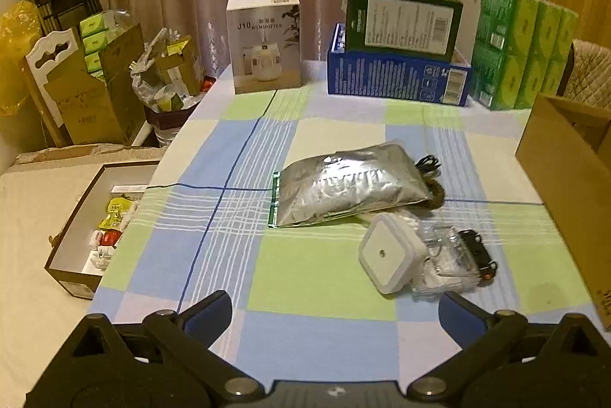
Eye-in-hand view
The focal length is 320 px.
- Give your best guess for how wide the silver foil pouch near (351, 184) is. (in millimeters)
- 78 millimeters
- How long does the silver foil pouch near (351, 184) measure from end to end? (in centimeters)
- 18 centimeters
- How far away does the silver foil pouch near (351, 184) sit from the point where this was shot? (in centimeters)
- 37 centimeters
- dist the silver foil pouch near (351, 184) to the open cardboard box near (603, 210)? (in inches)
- 12 inches
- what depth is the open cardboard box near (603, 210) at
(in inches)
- 11 inches
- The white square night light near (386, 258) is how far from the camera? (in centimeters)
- 30 centimeters
